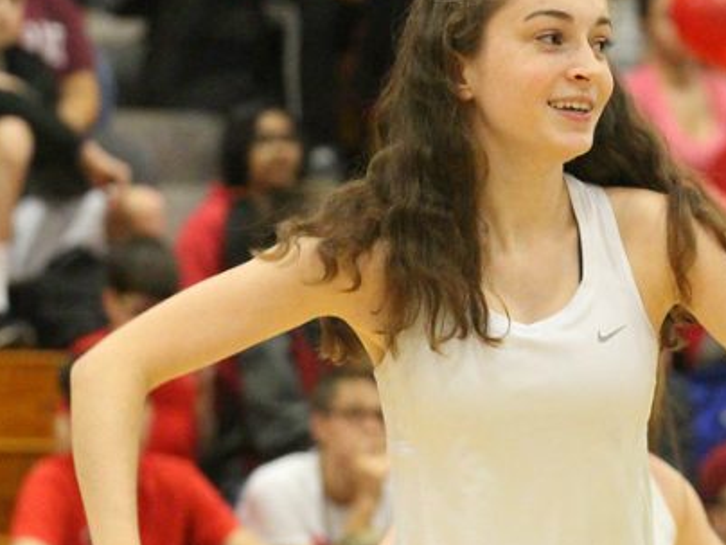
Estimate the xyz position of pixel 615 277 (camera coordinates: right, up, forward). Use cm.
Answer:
(30, -1, 683)

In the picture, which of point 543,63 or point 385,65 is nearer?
point 543,63

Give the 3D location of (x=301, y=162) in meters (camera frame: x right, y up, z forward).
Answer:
(-0.19, 0.33, 17.53)

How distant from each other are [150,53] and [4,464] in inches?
166

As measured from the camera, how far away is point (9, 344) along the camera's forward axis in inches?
652

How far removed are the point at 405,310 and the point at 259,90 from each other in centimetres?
1318

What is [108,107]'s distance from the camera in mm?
18438

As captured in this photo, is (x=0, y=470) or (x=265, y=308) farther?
(x=0, y=470)

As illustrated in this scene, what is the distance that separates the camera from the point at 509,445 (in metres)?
6.64

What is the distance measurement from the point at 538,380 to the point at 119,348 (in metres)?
0.49

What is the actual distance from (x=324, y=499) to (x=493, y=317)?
26.2ft

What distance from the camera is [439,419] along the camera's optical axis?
668 centimetres

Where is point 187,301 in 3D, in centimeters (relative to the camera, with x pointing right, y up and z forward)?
(-21, -3, 675)

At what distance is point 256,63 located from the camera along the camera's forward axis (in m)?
19.8

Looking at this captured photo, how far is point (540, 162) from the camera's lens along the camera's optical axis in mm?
6842

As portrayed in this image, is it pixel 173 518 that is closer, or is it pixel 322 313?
pixel 322 313

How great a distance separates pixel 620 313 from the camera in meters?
6.77

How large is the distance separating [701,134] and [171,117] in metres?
1.89

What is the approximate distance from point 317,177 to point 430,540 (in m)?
11.4

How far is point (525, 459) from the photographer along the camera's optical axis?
664 cm

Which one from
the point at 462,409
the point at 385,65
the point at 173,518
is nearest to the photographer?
the point at 462,409

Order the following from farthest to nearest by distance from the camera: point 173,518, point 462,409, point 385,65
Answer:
point 385,65, point 173,518, point 462,409

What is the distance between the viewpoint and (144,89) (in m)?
19.7
